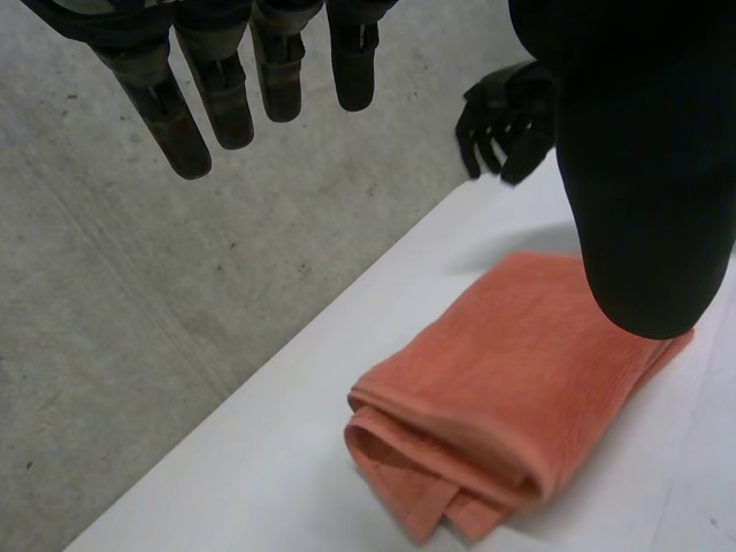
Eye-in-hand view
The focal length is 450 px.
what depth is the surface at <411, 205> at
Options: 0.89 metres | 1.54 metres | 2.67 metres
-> 0.89 metres
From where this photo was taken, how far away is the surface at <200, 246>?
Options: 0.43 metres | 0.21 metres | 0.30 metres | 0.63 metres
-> 0.63 metres
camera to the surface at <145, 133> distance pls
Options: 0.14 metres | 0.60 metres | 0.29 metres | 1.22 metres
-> 0.60 metres
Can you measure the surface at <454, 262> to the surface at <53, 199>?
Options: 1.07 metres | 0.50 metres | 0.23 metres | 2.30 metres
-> 0.50 metres
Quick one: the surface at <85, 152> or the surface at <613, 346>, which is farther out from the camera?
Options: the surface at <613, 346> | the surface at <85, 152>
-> the surface at <85, 152>
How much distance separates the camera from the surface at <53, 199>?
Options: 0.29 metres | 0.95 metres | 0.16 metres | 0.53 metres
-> 0.53 metres
